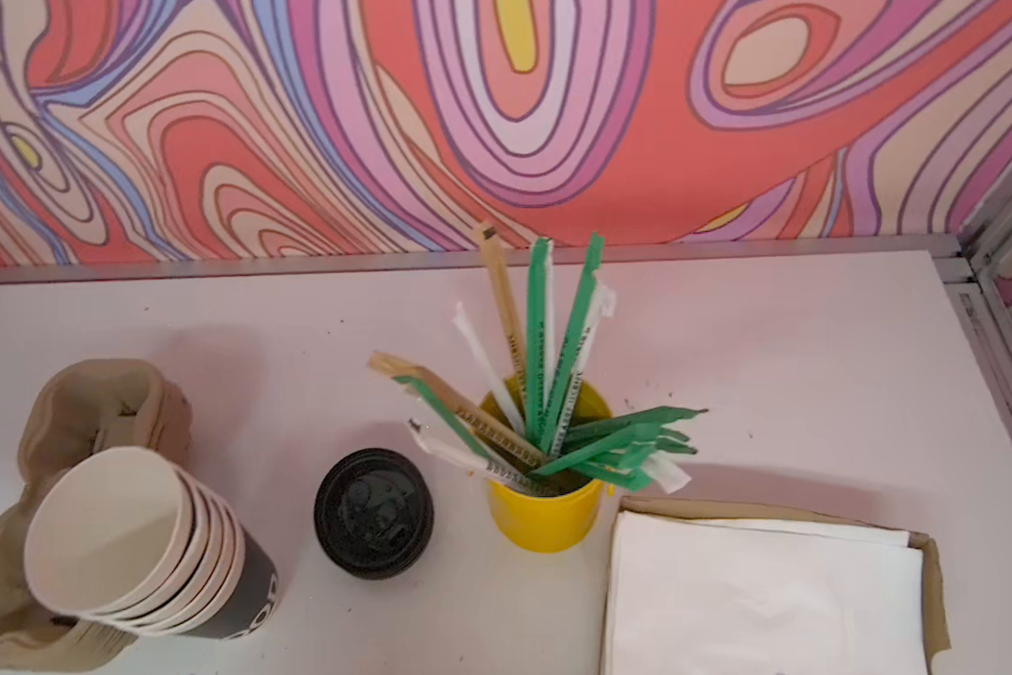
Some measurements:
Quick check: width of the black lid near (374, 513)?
Just about 0.093 m.

